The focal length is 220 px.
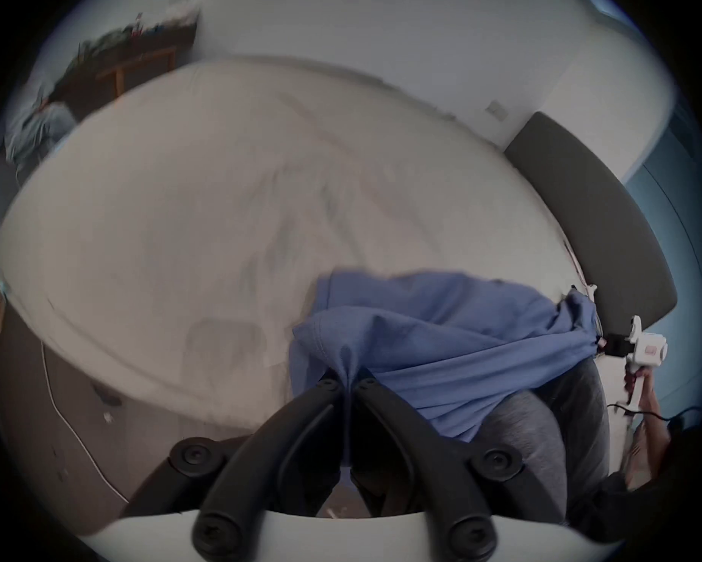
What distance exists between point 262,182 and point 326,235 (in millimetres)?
95

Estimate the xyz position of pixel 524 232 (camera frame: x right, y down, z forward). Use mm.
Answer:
(432, -119, 415)

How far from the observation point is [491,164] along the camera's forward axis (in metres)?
0.674

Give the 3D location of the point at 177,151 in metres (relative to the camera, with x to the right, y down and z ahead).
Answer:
(-0.222, -0.166, 0.183)

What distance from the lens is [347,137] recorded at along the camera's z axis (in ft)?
1.037

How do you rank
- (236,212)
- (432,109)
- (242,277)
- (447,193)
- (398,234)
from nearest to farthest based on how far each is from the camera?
(242,277)
(236,212)
(398,234)
(447,193)
(432,109)

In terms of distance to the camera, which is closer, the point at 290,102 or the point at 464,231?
the point at 464,231

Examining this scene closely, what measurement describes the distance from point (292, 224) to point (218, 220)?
0.068 m

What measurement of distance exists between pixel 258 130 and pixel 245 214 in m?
0.187

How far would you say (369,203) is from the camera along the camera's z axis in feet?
0.765

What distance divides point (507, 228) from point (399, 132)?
0.327 metres

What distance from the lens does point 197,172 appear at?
0.582ft

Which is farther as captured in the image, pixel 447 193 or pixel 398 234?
pixel 447 193

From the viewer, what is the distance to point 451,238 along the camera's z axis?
0.256 m

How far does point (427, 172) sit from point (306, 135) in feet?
0.723

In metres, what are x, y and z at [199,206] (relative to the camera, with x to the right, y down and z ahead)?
(-0.139, -0.068, 0.158)

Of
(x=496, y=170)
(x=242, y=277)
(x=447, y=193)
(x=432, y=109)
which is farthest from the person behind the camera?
(x=432, y=109)

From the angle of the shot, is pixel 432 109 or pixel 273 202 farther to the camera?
pixel 432 109

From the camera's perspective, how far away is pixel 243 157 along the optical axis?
0.689 ft

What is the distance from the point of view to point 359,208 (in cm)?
22.2

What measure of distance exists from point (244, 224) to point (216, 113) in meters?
0.301

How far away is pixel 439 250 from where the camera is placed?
23.3cm

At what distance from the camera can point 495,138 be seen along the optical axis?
1148 mm
